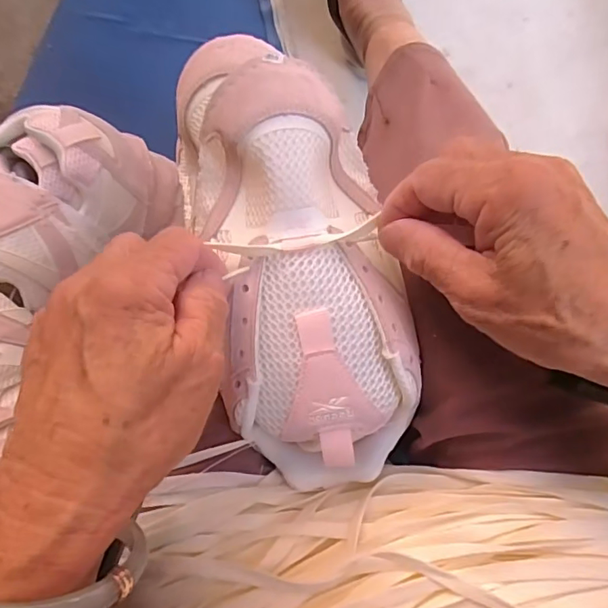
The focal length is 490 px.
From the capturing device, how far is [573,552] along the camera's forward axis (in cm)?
22.6

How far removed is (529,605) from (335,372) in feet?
0.445

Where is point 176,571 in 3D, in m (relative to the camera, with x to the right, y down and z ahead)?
(-0.064, 0.134, 0.248)

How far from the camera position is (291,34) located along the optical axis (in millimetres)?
629

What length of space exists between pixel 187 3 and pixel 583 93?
51.2 cm

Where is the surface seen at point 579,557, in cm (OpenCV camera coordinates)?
(12.6, 11.6, 22.5)

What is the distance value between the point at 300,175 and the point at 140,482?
0.142m

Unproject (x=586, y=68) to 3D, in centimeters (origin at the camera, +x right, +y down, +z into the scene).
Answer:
(35.3, -29.5, 61.5)

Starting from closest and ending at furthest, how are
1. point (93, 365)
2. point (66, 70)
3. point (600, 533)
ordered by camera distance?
point (93, 365), point (600, 533), point (66, 70)

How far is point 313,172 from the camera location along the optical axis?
23.1 cm

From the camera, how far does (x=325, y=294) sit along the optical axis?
231 mm

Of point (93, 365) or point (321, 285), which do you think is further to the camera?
point (321, 285)

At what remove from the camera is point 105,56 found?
1.967ft

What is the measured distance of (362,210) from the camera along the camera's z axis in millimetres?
261

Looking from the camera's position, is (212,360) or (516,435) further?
(516,435)

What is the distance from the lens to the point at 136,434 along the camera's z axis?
161 mm

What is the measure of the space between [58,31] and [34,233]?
0.386 m

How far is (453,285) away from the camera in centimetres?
19.6

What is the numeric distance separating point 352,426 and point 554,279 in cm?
11.6

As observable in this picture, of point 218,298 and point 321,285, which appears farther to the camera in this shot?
point 321,285

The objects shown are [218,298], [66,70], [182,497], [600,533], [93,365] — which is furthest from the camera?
[66,70]

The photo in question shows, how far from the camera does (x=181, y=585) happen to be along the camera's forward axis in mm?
247

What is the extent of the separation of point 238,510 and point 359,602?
0.076 meters
